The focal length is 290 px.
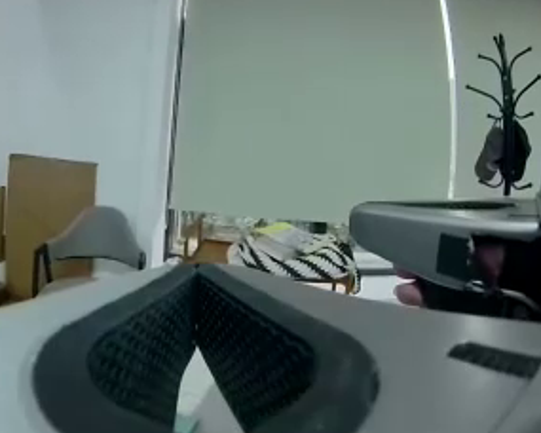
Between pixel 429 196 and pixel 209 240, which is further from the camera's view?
pixel 429 196

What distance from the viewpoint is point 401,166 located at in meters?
1.703

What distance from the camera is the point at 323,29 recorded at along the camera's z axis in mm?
1467

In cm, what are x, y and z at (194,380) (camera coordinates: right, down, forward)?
(-23.8, 59.7, 99.2)

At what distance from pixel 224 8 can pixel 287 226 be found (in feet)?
4.231

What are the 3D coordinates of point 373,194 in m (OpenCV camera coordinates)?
(0.601, -0.110, 1.720)

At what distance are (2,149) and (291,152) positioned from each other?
176.5 cm

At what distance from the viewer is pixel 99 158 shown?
131.1 cm

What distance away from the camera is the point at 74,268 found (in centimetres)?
139.6

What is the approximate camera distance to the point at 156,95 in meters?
1.269

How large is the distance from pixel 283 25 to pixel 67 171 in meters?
1.516

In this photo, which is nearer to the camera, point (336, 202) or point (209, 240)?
point (209, 240)

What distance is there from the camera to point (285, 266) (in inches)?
43.33

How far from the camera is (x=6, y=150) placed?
4.028 ft

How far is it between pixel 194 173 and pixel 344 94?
3.228ft

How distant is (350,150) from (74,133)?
1565 mm

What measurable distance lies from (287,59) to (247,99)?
0.334m

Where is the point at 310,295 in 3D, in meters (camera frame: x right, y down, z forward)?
(0.013, 0.025, 0.096)

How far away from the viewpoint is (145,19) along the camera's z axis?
1170 millimetres

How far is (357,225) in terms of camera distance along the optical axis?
0.170m

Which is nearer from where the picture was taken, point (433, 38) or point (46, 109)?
point (46, 109)
